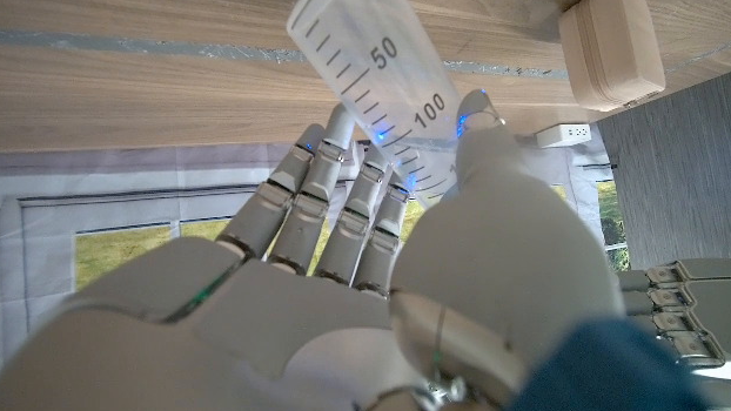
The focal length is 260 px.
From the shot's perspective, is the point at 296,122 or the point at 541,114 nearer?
the point at 296,122

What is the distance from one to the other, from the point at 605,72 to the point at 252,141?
0.498m

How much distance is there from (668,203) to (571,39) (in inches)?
74.84

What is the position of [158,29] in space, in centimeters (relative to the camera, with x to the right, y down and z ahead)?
(-17.3, -13.5, 22.5)

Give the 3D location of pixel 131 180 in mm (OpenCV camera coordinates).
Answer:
(-382, -38, 433)

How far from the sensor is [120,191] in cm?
42.6

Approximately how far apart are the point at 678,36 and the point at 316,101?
0.528 metres

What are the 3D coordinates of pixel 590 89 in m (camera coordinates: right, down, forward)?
(0.225, -0.107, 0.265)

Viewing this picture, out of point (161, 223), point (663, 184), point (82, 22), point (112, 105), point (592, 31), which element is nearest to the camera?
point (82, 22)

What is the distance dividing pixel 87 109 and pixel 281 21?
0.267 meters

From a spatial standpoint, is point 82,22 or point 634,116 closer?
point 82,22

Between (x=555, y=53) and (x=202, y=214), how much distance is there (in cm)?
59.1

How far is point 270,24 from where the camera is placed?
239 millimetres

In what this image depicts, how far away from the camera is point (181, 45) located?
0.244 metres

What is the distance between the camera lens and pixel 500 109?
0.551 m

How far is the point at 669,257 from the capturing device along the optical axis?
148.2cm

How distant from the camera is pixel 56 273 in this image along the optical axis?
387mm

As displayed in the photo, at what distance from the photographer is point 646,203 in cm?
153.3

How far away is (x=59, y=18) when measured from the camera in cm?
20.1

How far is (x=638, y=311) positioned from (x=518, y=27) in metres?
0.294

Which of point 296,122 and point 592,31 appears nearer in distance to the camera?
point 592,31

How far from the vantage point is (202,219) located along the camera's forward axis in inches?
18.00

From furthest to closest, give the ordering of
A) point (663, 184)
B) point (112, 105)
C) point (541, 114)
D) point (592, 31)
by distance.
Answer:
point (663, 184)
point (541, 114)
point (112, 105)
point (592, 31)
